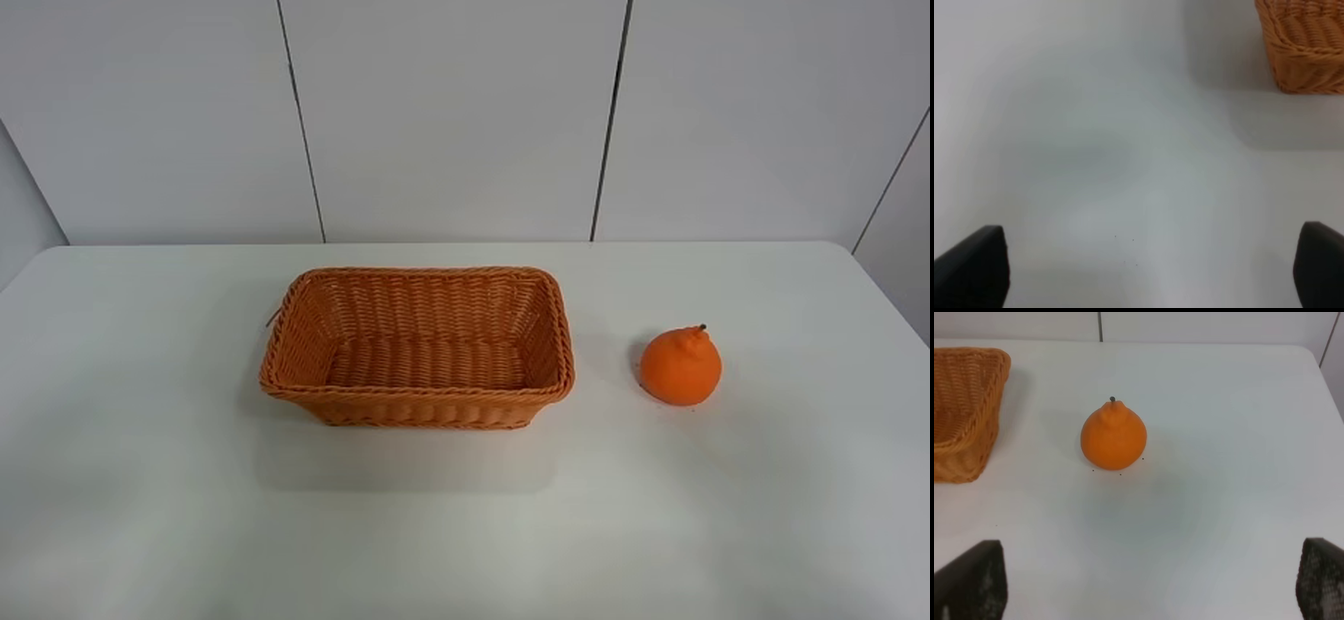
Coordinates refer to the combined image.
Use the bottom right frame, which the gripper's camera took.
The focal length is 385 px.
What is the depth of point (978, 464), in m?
0.468
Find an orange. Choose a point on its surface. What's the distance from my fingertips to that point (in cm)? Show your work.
Where the fingertips would meet: pixel (1152, 567), depth ≈ 12.0 cm
Orange: pixel (1114, 436), depth ≈ 45.0 cm
Forward = object depth - fingertip depth = 45.0 - 12.0 = 33.0 cm
Right of the fingertips ≈ -3.2 cm
Down from the fingertips ≈ -6.8 cm
Total distance = sqrt(forward^2 + right^2 + down^2) = sqrt(33.0^2 + (-3.2)^2 + (-6.8)^2) = 33.8 cm
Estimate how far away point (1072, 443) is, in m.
0.528
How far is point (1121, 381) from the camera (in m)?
0.616
